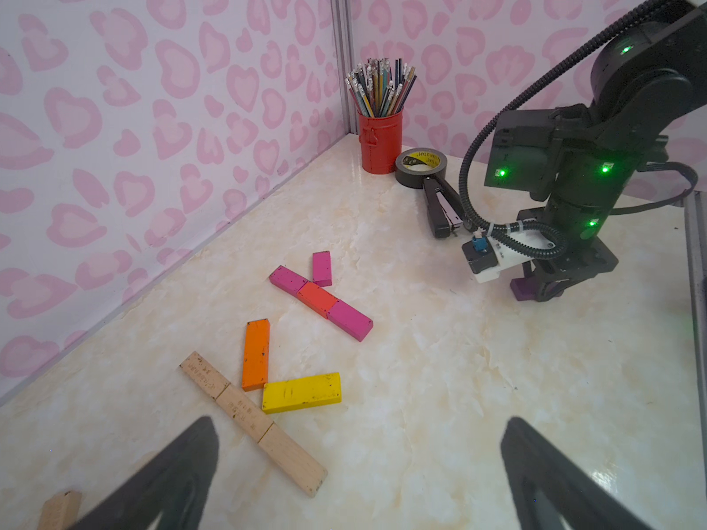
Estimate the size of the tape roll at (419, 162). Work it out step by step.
Real size ≈ 9.9 cm
Edges: (396, 168), (446, 168)
Apparent size = 446 - 396 = 50 px
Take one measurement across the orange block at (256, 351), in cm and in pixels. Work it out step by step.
Real size ≈ 8.7 cm
Edges: (254, 389), (258, 320)
Apparent size = √((258 - 254)² + (389 - 320)²) = 69 px
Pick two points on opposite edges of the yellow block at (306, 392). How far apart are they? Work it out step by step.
Real size ≈ 9.1 cm
Edges: (262, 399), (340, 387)
Apparent size = √((340 - 262)² + (399 - 387)²) = 79 px
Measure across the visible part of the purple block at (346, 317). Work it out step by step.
Real size ≈ 6.2 cm
Edges: (332, 307), (368, 332)
Apparent size = √((368 - 332)² + (332 - 307)²) = 44 px
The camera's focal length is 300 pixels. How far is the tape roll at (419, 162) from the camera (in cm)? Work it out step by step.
Distance from the camera = focal length · real size / apparent size = 300 · 9.9 / 50 = 59.4 cm
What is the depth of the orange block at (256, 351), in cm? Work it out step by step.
Distance from the camera = focal length · real size / apparent size = 300 · 8.7 / 69 = 37.8 cm
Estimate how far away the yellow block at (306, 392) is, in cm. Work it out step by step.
Distance from the camera = focal length · real size / apparent size = 300 · 9.1 / 79 = 34.6 cm
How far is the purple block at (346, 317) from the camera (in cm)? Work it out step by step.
Distance from the camera = focal length · real size / apparent size = 300 · 6.2 / 44 = 42.3 cm
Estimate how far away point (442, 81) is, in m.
0.651
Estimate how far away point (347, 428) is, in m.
0.330
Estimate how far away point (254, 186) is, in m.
0.647
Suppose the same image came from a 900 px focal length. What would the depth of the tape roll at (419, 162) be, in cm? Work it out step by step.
Distance from the camera = focal length · real size / apparent size = 900 · 9.9 / 50 = 178.2 cm
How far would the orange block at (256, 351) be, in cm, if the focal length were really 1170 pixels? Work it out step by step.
Distance from the camera = focal length · real size / apparent size = 1170 · 8.7 / 69 = 147.5 cm
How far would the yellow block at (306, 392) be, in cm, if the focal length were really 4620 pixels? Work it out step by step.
Distance from the camera = focal length · real size / apparent size = 4620 · 9.1 / 79 = 532.2 cm
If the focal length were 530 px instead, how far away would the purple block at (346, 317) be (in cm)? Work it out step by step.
Distance from the camera = focal length · real size / apparent size = 530 · 6.2 / 44 = 74.7 cm
